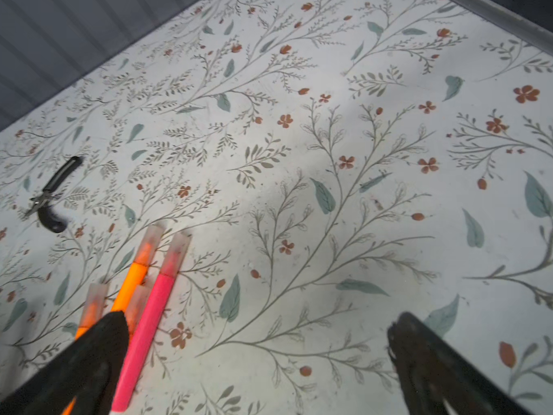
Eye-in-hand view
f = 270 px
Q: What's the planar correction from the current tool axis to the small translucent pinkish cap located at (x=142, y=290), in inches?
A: 4.0 left / 4.3 down
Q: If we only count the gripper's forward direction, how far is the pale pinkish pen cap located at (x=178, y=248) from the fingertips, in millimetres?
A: 133
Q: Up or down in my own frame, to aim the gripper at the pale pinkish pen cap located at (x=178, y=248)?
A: down
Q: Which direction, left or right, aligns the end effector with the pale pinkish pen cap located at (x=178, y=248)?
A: left
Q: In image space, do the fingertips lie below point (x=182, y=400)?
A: no
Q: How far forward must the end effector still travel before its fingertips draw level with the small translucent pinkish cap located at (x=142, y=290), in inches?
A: 4.4
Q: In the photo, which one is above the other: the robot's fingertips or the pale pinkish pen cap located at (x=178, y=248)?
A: the pale pinkish pen cap located at (x=178, y=248)
